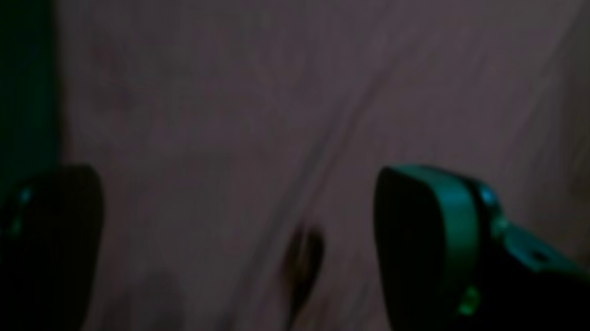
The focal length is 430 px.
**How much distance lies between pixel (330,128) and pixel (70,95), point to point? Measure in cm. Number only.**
13.5

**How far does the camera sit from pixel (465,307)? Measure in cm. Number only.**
7.9

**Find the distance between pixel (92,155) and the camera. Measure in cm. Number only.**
17.9

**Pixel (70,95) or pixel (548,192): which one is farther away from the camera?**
pixel (548,192)

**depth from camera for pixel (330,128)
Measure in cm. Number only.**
24.8

